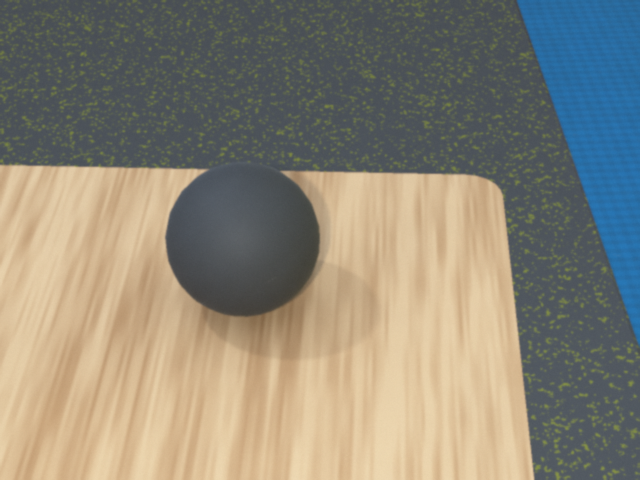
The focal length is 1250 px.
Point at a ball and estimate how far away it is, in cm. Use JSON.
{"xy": [242, 239], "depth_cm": 43.1}
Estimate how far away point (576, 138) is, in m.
2.06
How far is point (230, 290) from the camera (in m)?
0.44
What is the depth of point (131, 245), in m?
0.50
